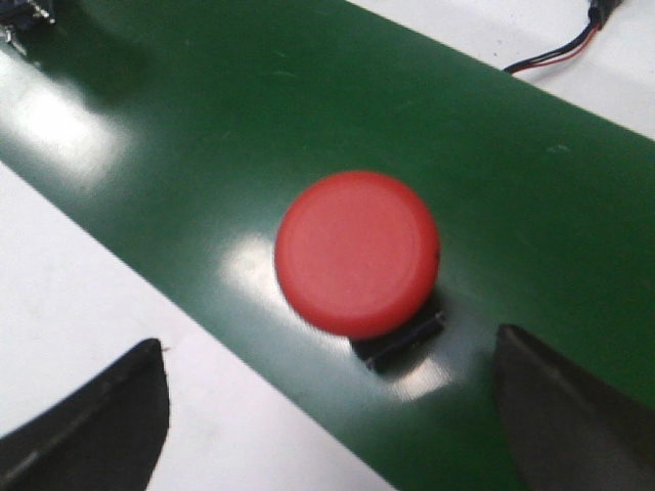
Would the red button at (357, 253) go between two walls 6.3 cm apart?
Yes.

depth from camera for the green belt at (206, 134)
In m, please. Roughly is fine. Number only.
0.22

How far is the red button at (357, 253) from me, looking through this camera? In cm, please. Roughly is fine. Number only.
11

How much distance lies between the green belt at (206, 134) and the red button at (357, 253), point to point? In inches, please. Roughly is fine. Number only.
5

